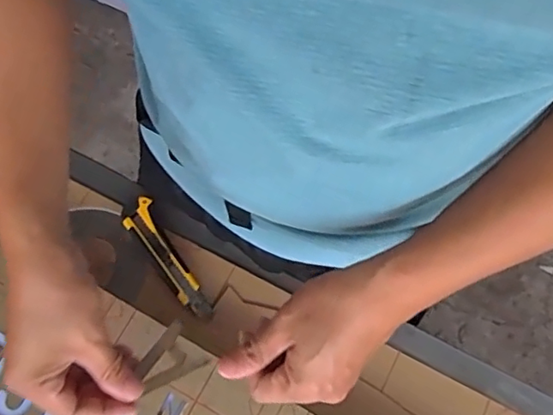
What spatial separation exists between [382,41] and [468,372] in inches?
18.02

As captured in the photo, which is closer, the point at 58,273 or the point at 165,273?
the point at 58,273

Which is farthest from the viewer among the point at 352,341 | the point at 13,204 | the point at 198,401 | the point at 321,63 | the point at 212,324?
the point at 212,324

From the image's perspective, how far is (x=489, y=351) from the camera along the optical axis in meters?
1.412

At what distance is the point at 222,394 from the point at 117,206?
25.4cm

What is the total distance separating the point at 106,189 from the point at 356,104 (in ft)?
1.402

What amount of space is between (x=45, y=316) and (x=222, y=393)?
24.9 centimetres

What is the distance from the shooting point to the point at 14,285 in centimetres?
33.2

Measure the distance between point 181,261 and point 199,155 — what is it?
10.21 inches

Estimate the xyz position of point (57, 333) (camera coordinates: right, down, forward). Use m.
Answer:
(-0.142, 0.082, 0.339)

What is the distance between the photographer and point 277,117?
31.7 centimetres

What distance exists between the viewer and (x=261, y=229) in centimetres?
51.2

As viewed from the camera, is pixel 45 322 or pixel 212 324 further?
pixel 212 324

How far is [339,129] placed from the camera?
0.309 m

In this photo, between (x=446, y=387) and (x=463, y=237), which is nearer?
(x=463, y=237)

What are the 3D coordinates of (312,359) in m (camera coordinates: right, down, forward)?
(0.022, 0.101, 0.372)

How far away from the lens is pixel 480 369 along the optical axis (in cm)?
63.7

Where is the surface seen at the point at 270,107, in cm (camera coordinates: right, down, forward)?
(-0.5, -5.4, 31.5)

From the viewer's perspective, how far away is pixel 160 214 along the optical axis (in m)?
0.641

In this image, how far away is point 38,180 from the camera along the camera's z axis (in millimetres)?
354

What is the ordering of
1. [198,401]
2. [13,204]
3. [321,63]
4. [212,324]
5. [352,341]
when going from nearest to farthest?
[321,63], [13,204], [352,341], [198,401], [212,324]

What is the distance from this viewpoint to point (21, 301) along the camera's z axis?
13.02 inches

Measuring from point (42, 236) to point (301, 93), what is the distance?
18.2 centimetres
